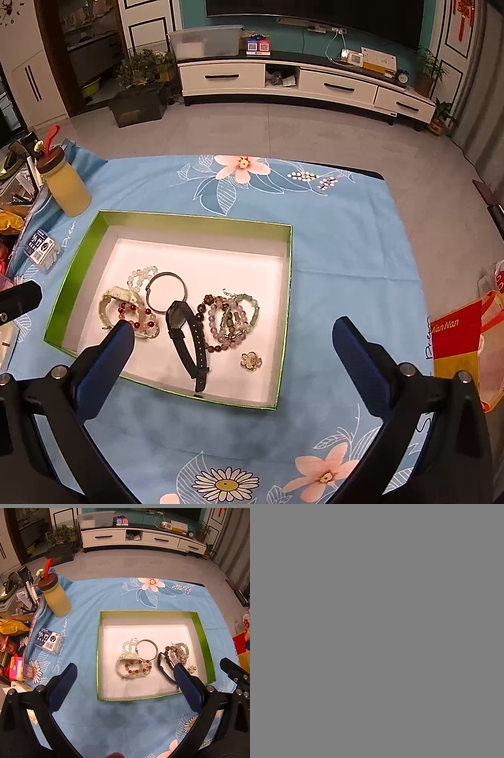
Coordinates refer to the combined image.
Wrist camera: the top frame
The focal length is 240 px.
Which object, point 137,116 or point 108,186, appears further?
point 137,116

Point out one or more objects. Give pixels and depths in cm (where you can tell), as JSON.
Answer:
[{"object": "brown lid", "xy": [50, 160], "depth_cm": 28.1}, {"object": "light-blue floral cloth", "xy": [339, 240], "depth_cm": 36.4}, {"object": "plain silver bangle", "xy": [166, 291]}, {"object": "white floor", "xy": [342, 142], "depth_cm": 133.1}, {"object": "small gold charm", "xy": [251, 361], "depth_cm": 25.3}, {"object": "black strap watch", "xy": [188, 337], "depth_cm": 27.7}]

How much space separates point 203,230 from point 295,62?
158.0 cm

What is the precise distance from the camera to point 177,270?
329mm

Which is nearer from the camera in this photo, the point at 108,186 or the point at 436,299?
the point at 108,186

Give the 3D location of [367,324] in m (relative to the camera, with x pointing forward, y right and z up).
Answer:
(0.291, 0.161, -0.099)

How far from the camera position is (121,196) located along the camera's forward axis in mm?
409

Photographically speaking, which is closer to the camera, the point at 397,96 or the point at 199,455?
the point at 199,455

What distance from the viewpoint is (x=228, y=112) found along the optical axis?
58.06 inches

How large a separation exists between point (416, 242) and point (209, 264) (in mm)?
1050

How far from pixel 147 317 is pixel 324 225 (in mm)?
299

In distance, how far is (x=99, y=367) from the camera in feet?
0.22

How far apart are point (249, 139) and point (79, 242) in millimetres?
1180

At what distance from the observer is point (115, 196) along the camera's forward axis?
41.0 cm

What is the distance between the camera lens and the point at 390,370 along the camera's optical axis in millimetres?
67

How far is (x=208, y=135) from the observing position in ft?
4.32

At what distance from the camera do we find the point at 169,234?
0.33m

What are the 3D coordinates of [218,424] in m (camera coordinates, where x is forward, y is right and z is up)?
(0.223, -0.036, -0.202)
